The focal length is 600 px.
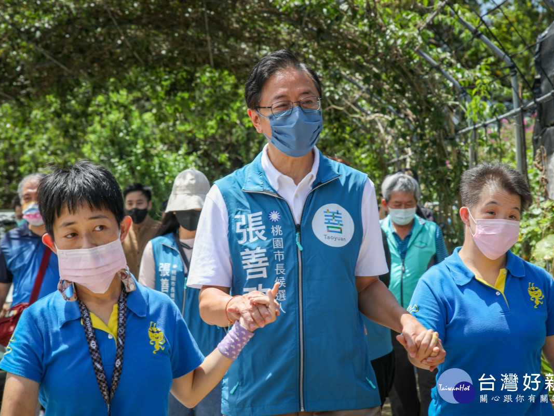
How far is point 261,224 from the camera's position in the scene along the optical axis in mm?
2256

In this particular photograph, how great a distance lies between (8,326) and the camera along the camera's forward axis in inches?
165

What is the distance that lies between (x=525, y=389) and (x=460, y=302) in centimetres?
41

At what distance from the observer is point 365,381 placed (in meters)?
2.22

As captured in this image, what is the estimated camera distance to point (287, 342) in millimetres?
2164

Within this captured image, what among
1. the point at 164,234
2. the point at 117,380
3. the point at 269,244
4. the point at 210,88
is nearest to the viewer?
the point at 117,380

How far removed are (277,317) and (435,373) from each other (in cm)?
276

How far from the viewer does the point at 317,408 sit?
6.97 feet

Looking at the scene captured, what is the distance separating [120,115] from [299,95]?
987 centimetres

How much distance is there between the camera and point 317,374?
214 centimetres

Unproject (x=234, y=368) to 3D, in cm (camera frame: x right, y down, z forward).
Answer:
(-16, 60, 226)

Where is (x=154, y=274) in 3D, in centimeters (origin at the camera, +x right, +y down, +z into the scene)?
(-81, 44, 397)

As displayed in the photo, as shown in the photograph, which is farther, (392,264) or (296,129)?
(392,264)

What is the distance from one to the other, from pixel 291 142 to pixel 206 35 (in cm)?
539

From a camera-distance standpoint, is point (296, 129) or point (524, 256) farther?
point (524, 256)

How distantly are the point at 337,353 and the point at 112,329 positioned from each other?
2.60 ft

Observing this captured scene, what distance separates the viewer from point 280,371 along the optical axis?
84.7 inches

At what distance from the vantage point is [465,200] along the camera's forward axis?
2740mm

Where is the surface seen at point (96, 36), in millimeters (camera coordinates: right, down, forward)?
(-2313, -2197, 7693)

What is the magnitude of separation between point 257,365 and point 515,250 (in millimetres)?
3659

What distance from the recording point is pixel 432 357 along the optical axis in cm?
205

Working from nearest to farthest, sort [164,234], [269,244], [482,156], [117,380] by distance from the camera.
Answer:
[117,380]
[269,244]
[164,234]
[482,156]

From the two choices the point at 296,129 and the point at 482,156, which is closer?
the point at 296,129
